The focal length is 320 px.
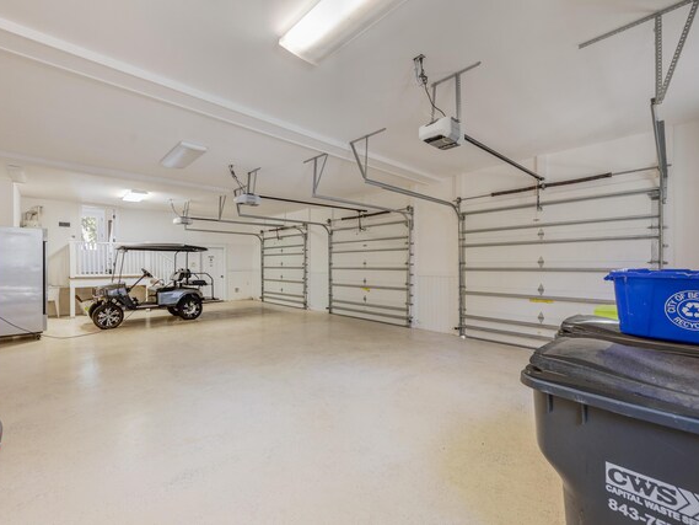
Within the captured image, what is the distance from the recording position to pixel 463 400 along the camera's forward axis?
3.06 metres

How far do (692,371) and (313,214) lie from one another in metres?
8.74

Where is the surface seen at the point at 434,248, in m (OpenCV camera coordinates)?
(1.66, -0.27, 6.38)

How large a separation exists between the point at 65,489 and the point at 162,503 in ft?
2.02

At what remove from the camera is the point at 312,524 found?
5.17 feet

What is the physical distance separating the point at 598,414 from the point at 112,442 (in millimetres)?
2894

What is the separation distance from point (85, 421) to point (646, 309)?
3680 mm

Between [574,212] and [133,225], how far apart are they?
10.6 m

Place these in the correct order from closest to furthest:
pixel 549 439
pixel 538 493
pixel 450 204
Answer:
pixel 549 439 → pixel 538 493 → pixel 450 204

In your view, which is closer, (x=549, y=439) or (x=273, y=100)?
(x=549, y=439)

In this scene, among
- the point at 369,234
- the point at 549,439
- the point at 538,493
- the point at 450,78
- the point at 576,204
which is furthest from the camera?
the point at 369,234

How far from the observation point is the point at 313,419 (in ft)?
8.63

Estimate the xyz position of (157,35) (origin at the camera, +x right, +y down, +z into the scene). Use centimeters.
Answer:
(-133, -158, 219)

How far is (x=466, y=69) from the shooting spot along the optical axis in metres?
2.67

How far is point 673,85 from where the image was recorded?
3042 millimetres

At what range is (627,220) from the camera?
4.27 meters

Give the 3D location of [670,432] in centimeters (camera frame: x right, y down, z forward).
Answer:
(84, 45, 87)

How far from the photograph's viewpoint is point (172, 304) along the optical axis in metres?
7.03

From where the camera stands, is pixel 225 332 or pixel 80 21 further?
pixel 225 332

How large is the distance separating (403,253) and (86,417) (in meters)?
5.69

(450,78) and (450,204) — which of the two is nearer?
(450,78)

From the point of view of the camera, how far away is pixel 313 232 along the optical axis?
9340mm

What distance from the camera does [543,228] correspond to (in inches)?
195
